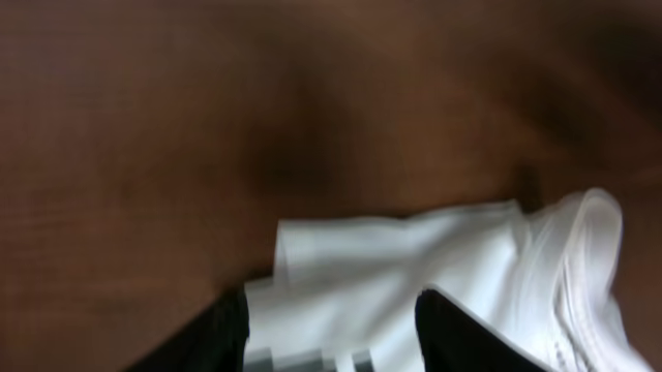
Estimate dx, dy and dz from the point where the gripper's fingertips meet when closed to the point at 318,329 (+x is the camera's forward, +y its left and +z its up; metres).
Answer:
(0.105, 0.009, -0.051)

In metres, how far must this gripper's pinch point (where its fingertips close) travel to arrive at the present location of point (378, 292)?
0.12

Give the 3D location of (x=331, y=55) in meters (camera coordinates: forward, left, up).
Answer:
(0.249, 0.002, 0.098)

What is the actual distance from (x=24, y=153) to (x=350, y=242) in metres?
0.22

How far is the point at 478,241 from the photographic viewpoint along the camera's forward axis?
0.22 meters

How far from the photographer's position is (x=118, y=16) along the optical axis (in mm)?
237

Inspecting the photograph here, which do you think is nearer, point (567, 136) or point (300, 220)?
point (300, 220)

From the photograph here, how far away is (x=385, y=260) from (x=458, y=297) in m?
0.05

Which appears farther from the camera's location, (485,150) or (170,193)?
(485,150)

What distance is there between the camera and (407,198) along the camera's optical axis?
23.3 cm

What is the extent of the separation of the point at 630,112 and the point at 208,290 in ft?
1.14

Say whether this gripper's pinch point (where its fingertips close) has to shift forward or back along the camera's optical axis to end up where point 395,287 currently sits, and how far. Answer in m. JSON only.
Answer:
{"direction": "forward", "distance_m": 0.115}

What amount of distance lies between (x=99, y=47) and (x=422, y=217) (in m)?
0.25

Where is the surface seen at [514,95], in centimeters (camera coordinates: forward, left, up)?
(26.0, -14.1, 7.1)

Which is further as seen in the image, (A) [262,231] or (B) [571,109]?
(B) [571,109]

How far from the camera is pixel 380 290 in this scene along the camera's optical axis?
0.21m

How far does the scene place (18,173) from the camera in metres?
0.21

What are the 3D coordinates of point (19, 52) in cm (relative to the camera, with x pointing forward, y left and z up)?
(22.4, 21.2, 9.1)

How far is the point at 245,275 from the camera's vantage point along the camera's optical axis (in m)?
0.21

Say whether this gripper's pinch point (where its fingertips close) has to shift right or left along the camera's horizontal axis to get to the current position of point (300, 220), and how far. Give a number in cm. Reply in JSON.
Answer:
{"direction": "left", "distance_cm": 2.1}

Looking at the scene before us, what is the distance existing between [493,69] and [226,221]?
0.758 feet

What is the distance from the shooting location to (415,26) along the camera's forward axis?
262 millimetres

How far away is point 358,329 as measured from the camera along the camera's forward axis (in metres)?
0.20

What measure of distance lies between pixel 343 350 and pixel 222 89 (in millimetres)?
189

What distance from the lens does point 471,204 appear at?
0.781 ft
